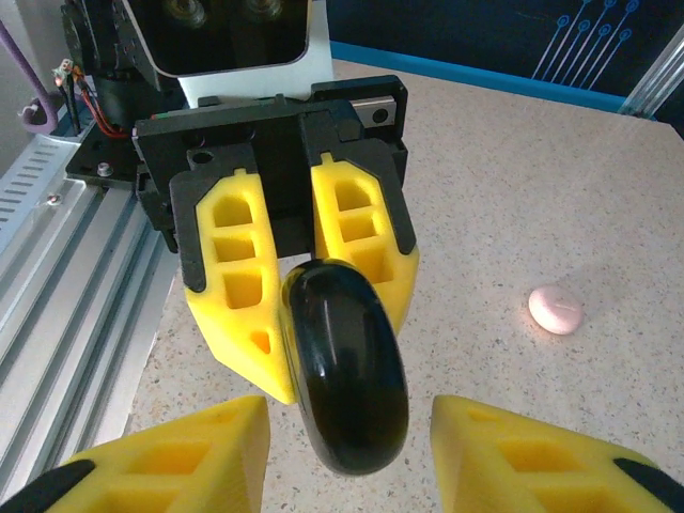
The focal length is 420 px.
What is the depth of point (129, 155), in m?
0.403
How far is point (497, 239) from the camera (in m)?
0.443
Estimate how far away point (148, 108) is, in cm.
40.5
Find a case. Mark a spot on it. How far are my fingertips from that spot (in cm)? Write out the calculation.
Where the fingertips would meet: pixel (349, 416), depth ≈ 9.3 cm
Case: pixel (344, 369), depth ≈ 8.1 cm
Forward = object depth - fingertip depth = 8.1 - 9.3 = -1.2 cm
Right of the fingertips ≈ -0.1 cm
Down from the fingertips ≈ -1.4 cm
Straight-line distance = √(forward² + right² + down²) = √((-1.2)² + (-0.1)² + (-1.4)²) = 1.8 cm
